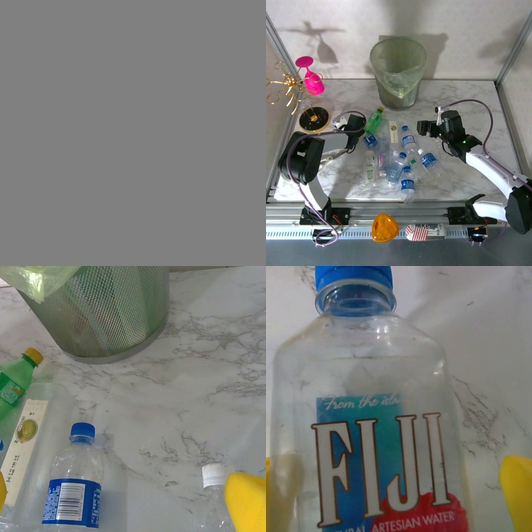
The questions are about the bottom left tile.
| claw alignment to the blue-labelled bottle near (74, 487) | 40 mm left / 103 mm down |
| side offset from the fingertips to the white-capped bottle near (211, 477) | 93 mm right |
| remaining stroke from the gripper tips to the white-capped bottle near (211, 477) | 94 mm |
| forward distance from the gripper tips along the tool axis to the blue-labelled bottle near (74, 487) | 95 mm |
